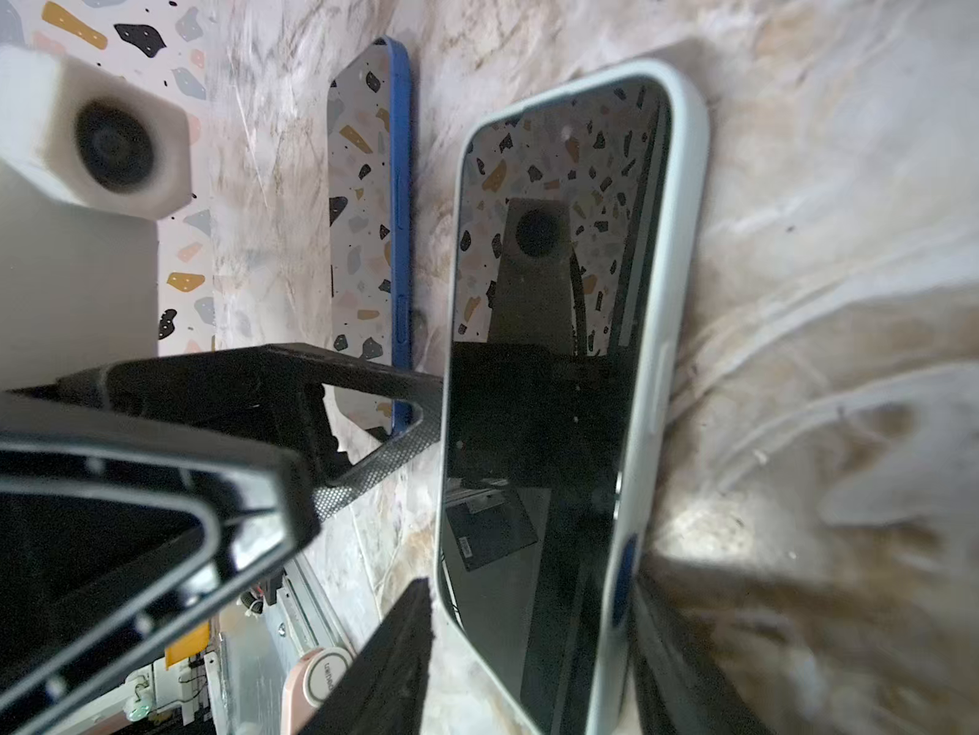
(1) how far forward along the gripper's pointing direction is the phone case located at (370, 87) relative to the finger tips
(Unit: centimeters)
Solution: 12.3
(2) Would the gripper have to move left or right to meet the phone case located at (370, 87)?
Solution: left
